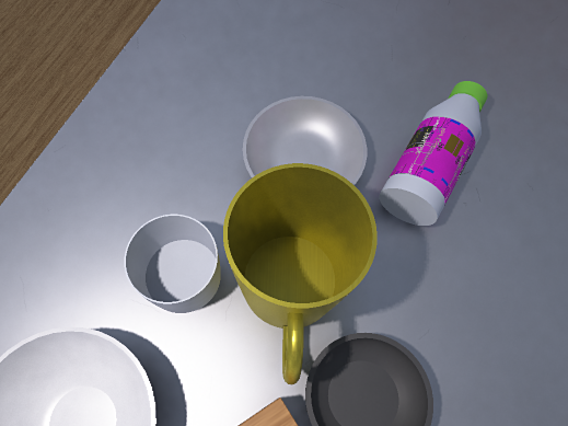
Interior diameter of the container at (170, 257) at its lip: 66 millimeters
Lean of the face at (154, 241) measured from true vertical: 3 degrees
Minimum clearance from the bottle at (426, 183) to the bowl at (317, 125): 21 millimeters
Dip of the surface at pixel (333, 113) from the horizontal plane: 57 degrees
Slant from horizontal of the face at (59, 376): 37 degrees
